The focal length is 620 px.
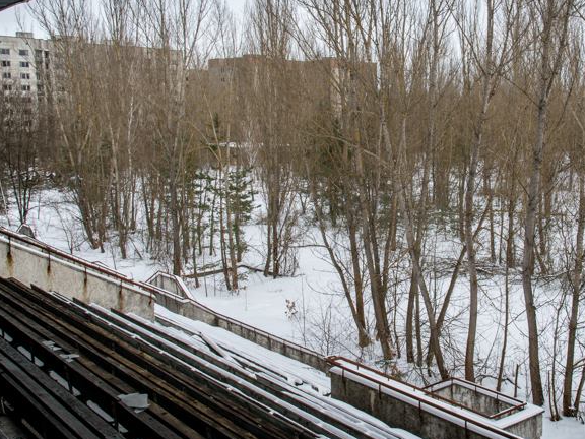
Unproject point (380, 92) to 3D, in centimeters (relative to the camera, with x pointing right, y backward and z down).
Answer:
(225, -1547, -323)

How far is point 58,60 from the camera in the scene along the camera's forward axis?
117 ft

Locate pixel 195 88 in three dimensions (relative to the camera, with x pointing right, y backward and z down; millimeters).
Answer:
(-4537, -30248, -6262)

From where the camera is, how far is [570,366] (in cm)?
1386

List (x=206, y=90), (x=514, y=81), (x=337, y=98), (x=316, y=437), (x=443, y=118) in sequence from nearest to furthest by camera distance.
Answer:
(x=316, y=437) → (x=514, y=81) → (x=443, y=118) → (x=337, y=98) → (x=206, y=90)

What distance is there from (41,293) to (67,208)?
3113cm

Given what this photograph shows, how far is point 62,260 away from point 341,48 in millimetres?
8446

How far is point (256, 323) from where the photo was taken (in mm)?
21417

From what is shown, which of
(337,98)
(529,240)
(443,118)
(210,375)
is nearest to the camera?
(210,375)

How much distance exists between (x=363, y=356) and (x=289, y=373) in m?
7.21

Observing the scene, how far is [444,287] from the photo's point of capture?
25915mm

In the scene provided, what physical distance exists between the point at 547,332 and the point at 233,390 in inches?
635

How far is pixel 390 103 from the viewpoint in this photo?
1557 centimetres

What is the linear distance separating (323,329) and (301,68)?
9559mm

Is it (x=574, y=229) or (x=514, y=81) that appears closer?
(x=514, y=81)

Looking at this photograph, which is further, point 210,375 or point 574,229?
point 574,229

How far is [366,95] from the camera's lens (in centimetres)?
1599

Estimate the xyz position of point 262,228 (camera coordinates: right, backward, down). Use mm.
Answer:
(-1562, -34736, 457)

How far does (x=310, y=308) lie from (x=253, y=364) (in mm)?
12775

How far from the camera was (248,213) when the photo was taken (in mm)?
32908

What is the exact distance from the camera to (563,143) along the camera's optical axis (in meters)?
21.0

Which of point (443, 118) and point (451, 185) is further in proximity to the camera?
point (451, 185)

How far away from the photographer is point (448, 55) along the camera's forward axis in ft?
54.2
